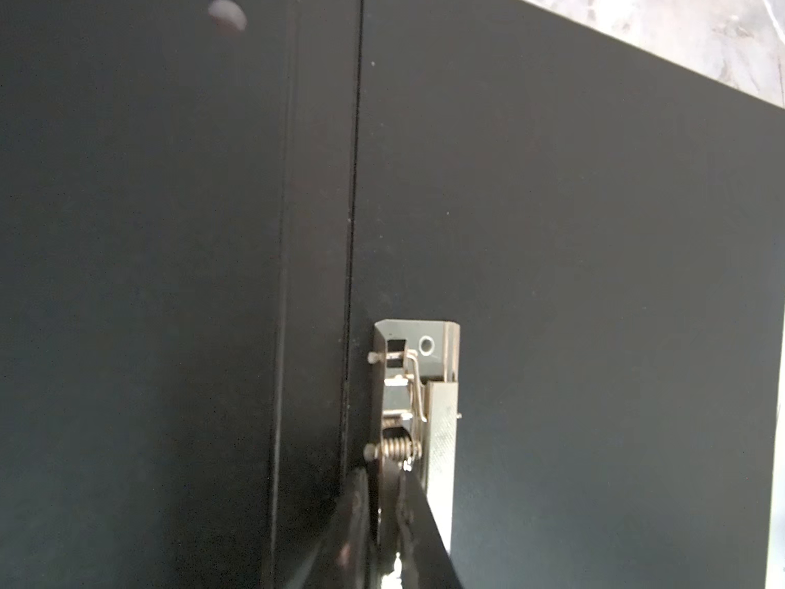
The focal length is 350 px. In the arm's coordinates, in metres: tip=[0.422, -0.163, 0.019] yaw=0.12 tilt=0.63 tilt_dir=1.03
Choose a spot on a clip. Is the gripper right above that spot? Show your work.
Clip: pixel (419, 393)
Going straight down, the gripper lands at: (378, 493)
Error right in the image ≈ 0.009 m
Error up in the image ≈ 0.025 m
Image right, in the arm's axes = (cos(yaw), sin(yaw)) = (cos(0.12), sin(0.12)) = (0.993, 0.120)
Image up, in the arm's axes = (-sin(yaw), cos(yaw)) = (-0.120, 0.993)
Move = error right × image right + error up × image up = 0.009 × (0.993, 0.120) + 0.025 × (-0.120, 0.993) = (0.006, 0.026) m
New position = tip + move = (0.422, -0.163) + (0.006, 0.026) = (0.428, -0.137) m
Length of the move = √(0.006² + 0.026²) = 0.027 m
Lined up (within 0.02 m)? 0.027 ≥ 0.02, so no
